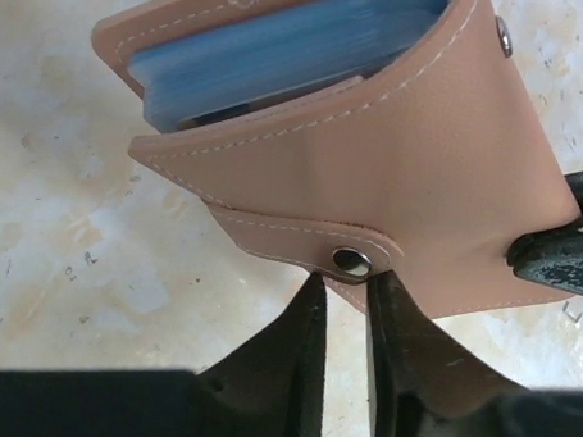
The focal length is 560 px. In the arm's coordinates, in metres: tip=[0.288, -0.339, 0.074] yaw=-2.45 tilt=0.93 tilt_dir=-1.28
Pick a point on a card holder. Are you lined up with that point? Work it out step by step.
Card holder: at (382, 172)
Where the gripper would land if lowered vertically: (352, 282)
Gap right in the image ≈ -0.014 m, ignoring height (the point only appears right of the landing spot because of the viewpoint)
Gap up in the image ≈ 0.029 m
Image right, in the arm's axes = (cos(yaw), sin(yaw)) = (cos(-2.45), sin(-2.45)) = (-0.770, -0.638)
Image up, in the arm's axes = (-sin(yaw), cos(yaw)) = (0.638, -0.770)
Move = gap right · image right + gap up · image up = -0.014 · (-0.770, -0.638) + 0.029 · (0.638, -0.770) = (0.029, -0.013) m
Goal = tip + move = (0.288, -0.339) + (0.029, -0.013) = (0.317, -0.352) m
Length of the move = √(0.029² + (-0.013)²) = 0.032 m
Lined up (within 0.02 m)? 0.032 ≥ 0.02, so no
